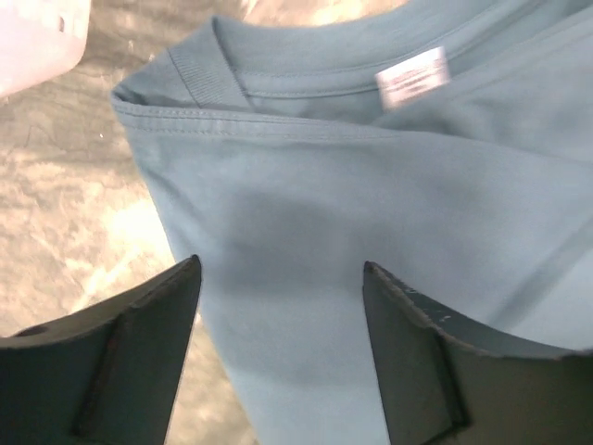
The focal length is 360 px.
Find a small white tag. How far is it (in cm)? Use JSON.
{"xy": [409, 79], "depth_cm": 15.6}
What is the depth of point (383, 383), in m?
0.114
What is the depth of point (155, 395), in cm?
10.3
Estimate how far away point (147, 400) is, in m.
0.098
